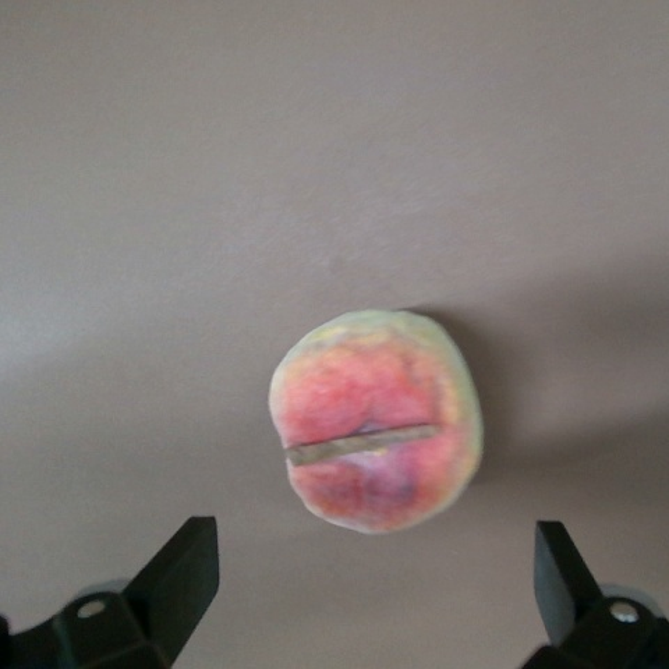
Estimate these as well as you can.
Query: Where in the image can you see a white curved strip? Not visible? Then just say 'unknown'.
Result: unknown
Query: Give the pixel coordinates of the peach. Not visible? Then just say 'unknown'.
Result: (377, 417)
